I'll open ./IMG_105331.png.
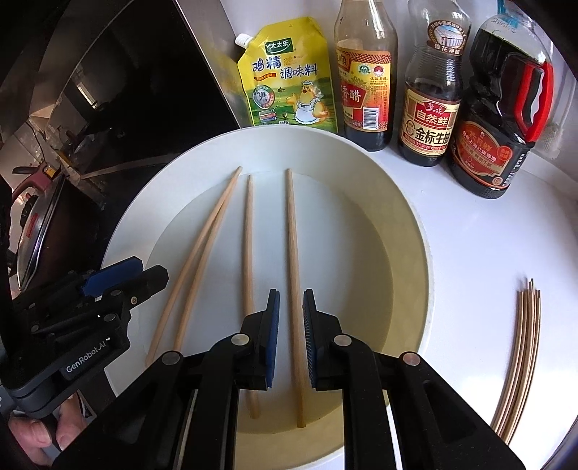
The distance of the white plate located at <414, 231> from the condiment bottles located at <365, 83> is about 158 millimeters.
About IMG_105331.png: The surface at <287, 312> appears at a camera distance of 171 millimeters.
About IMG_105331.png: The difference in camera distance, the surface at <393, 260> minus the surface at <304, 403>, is 25 millimeters.
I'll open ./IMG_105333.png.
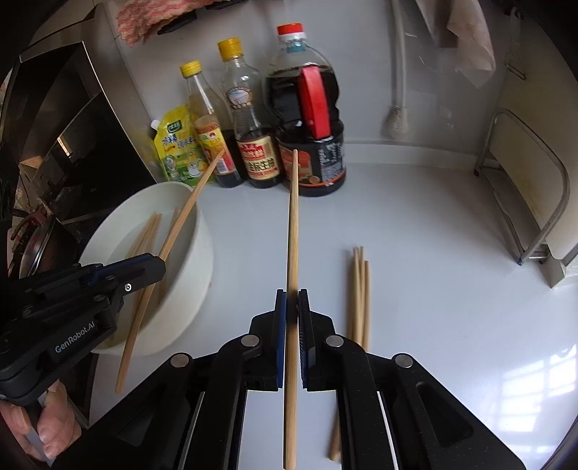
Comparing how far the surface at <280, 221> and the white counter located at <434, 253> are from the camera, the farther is the surface at <280, 221>.
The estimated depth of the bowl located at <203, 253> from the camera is 246 millimeters.
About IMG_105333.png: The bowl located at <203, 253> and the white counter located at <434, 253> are 292 millimeters apart.
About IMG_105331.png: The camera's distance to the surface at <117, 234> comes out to 188 millimeters.
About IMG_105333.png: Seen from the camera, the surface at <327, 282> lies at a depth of 258 millimeters.
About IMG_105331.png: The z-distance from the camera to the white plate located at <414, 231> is 121 millimeters.
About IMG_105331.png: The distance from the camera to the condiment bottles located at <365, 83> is 167 millimeters.
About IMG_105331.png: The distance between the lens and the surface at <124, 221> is 194 millimeters.
